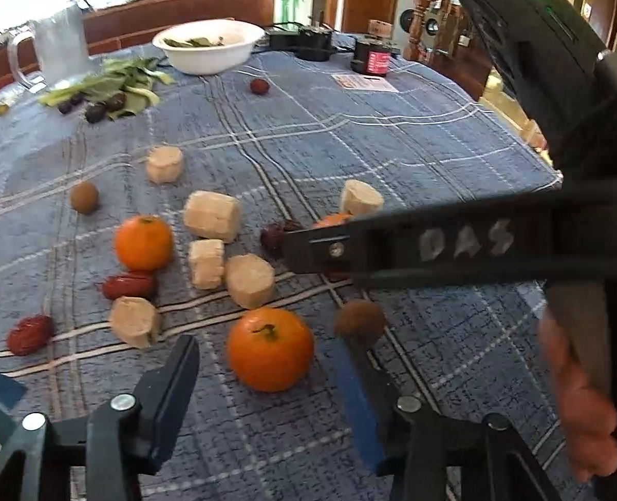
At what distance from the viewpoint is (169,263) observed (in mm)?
164

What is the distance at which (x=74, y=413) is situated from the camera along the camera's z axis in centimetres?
10.0

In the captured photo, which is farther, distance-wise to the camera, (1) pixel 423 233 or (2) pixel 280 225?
(2) pixel 280 225

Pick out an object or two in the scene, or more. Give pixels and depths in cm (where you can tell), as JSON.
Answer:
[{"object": "brown kiwi", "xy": [359, 321], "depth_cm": 13.6}, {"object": "blue plaid tablecloth", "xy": [319, 141], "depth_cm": 26.8}, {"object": "white bowl", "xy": [211, 46]}, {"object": "glass jug", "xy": [60, 46]}, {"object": "lone red fruit", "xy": [260, 87], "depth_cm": 31.9}]

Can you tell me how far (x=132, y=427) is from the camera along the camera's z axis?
0.059 m

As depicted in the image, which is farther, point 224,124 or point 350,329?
point 224,124

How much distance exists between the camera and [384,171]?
9.76 inches

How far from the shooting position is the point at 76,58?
0.974ft

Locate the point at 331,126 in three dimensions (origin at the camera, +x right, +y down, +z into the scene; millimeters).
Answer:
(25, -120, 290)

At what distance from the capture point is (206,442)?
0.108m

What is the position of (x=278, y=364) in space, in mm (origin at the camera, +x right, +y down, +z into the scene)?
(-11, 42, 112)

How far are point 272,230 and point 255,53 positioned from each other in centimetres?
39.2

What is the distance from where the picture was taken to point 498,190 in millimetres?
265

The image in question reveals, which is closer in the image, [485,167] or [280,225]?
[280,225]

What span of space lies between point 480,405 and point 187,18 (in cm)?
117.3

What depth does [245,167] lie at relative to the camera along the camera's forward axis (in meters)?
0.228

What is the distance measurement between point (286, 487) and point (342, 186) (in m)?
0.193

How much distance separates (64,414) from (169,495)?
0.063 metres
